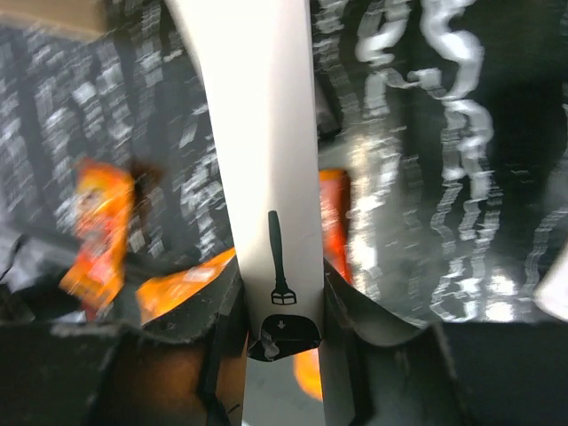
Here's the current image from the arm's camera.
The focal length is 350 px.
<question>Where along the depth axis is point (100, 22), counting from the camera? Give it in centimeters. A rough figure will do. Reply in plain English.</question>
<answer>The distance between the lens and point (100, 22) is 36 centimetres.</answer>
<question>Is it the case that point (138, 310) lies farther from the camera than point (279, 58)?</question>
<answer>Yes</answer>
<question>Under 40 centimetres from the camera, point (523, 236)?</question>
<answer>Yes</answer>
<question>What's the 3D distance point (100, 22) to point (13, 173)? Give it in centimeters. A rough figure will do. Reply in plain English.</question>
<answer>Point (100, 22) and point (13, 173) are 35 centimetres apart.</answer>
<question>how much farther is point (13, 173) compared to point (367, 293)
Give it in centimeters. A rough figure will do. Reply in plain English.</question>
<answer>Point (13, 173) is more remote from the camera than point (367, 293) by 31 centimetres.</answer>
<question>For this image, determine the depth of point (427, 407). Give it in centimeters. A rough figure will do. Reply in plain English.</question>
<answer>The estimated depth of point (427, 407) from the camera is 3 centimetres.</answer>
